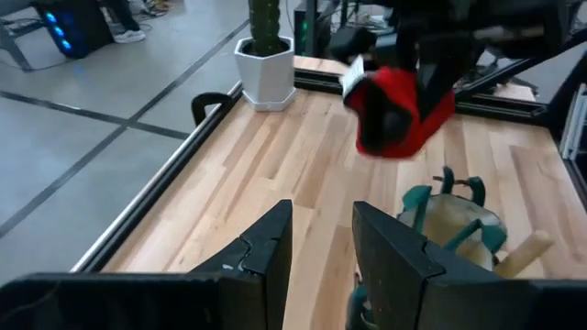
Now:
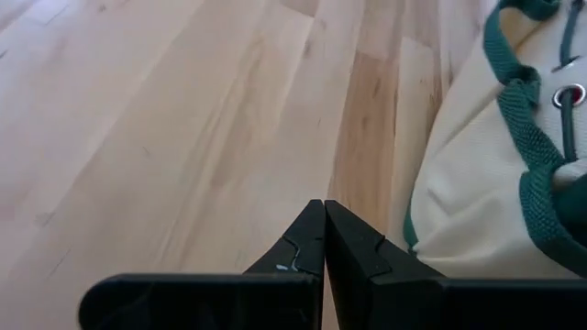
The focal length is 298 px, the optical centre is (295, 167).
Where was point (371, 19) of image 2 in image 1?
[348, 202]
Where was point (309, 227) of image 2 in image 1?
on the gripper
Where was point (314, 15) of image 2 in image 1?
[314, 207]
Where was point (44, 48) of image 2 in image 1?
[196, 253]
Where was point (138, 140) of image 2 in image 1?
hidden
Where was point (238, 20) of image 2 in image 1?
hidden
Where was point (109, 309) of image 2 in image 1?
on the gripper
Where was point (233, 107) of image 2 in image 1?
hidden
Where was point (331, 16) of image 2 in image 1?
[324, 206]
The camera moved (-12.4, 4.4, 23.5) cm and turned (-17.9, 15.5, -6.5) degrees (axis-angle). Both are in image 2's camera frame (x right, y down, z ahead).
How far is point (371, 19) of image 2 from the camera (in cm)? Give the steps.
Match in image 1: (348, 202)
Lens distortion: small
With the camera's turn undone = (348, 202) rotated by (17.9, -15.5, 6.5) degrees = (267, 109)
Disparity in x = 267 - 371 = -104 px
Pixels from centre = 267 - 295 = -28 px
Depth = (focal length * move right - pixels from centre * move ahead) / disparity = (298 * (-12.4) - (-28) * 23.5) / (-104) = (-3695.2 - (-658)) / (-104) = -3037.2 / (-104) = 29.2 cm
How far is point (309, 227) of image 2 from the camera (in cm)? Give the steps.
Match in image 1: it moves with the camera, so can't triangulate
Depth by eye ≈ 8.1 cm
